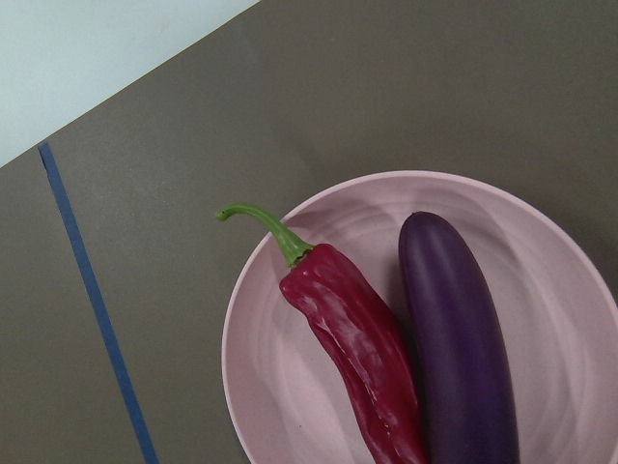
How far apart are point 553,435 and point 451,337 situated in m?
0.087

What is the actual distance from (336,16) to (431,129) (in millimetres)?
89

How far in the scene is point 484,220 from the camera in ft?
0.750

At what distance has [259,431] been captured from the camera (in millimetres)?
253

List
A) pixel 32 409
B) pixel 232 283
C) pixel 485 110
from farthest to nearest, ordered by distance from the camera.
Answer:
pixel 32 409 → pixel 232 283 → pixel 485 110

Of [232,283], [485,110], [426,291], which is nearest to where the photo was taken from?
[426,291]

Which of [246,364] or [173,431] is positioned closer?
[246,364]

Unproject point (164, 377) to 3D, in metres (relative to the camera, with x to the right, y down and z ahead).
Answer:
(-0.098, 0.097, 0.304)

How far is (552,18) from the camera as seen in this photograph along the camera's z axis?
232 millimetres

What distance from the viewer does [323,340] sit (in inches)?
9.14

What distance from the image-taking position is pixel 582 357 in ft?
0.728

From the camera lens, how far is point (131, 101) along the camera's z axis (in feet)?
1.009

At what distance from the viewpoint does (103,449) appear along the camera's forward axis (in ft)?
1.049

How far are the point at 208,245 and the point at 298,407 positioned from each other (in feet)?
0.380

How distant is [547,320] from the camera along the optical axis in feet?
0.751

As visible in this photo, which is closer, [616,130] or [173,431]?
[616,130]

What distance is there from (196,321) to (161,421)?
75 millimetres

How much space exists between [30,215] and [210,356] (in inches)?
7.00

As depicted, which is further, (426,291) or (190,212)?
(190,212)

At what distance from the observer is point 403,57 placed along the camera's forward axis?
0.837 feet

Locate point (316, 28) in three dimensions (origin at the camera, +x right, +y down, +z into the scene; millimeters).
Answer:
(4, -124, 270)

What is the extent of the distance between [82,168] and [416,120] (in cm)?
23.4

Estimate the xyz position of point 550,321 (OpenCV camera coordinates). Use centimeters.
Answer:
(12.4, 4.5, 22.9)
